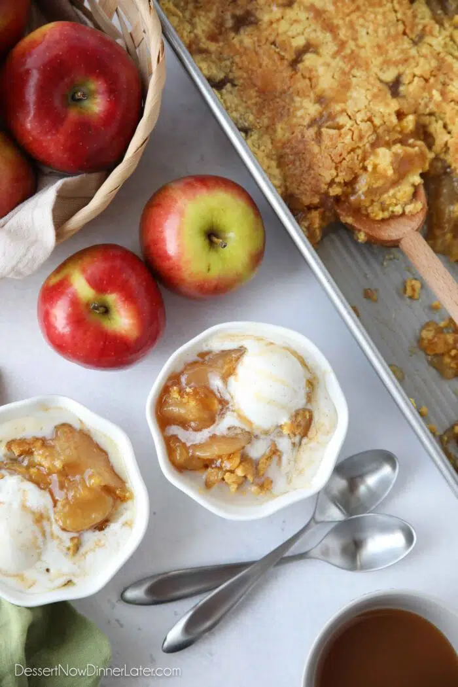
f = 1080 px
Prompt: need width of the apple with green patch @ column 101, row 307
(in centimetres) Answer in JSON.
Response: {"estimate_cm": 7.3}

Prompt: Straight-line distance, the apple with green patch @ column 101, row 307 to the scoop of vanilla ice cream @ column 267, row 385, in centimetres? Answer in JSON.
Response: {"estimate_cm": 10.4}

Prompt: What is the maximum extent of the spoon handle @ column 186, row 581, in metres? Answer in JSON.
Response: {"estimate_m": 0.111}

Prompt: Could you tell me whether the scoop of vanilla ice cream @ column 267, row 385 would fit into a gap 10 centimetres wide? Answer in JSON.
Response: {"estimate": true}

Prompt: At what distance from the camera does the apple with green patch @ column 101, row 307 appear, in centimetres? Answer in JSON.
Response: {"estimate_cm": 61.5}

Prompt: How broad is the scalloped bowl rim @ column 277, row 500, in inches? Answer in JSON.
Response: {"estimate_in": 4.5}

